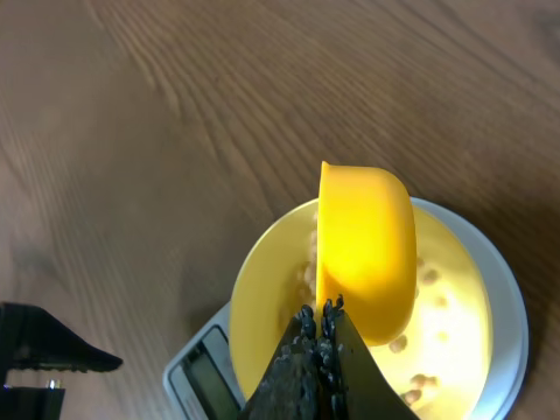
As seen in the photo, which lies farther from the camera: pixel column 176, row 56 or pixel column 249, row 85? Answer in a sentence. -> The more distant is pixel column 176, row 56.
What's the distance between pixel column 155, row 104 and pixel column 249, row 85? Tell me briefly. -> Approximately 11.0 cm.
Check: pixel column 165, row 329 nearer than 13 cm to camera? -> No.
Camera-to-pixel column 131, row 233 range? Tell me briefly. -> About 35.6 cm.
